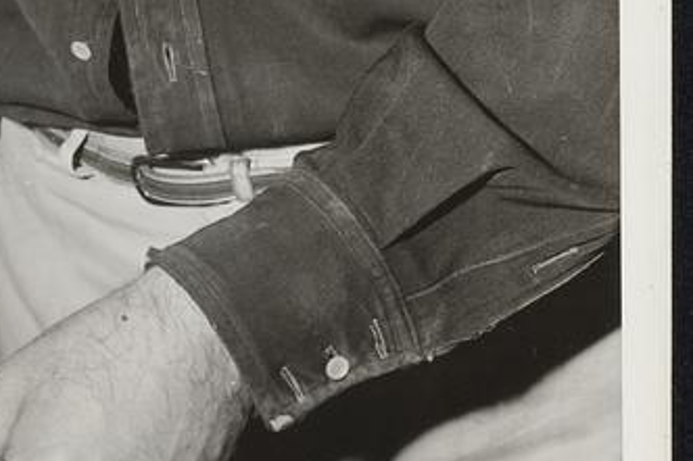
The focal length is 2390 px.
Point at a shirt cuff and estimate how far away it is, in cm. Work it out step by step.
Location: (295, 297)
Edge pixels: (228, 217), (368, 380)
Apparent span = √((368 − 228)² + (380 − 217)²) = 215 px
Physical span ≈ 11.0 cm
Distance from the camera = focal length × physical span ÷ apparent span = 2390 × 11.0 ÷ 215 = 122.3 cm
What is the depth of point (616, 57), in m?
1.205
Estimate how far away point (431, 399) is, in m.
1.474
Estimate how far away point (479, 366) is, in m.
1.444
